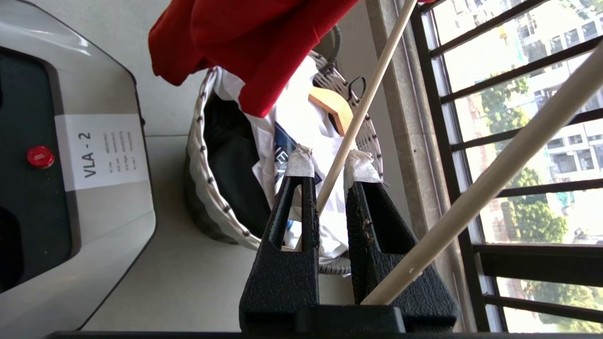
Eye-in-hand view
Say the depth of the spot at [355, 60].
Around 89.9 centimetres.

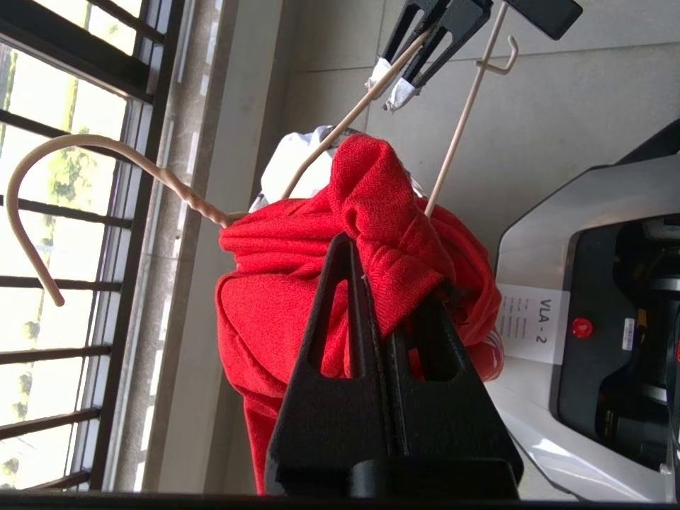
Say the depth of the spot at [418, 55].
Around 26.8 centimetres.

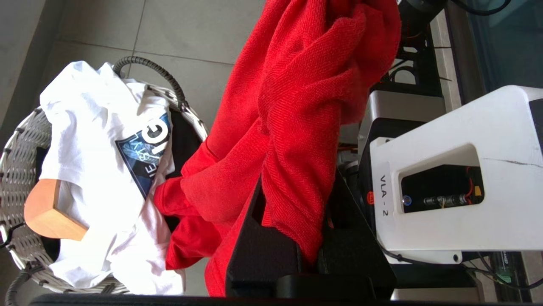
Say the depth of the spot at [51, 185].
Around 45.0 centimetres.

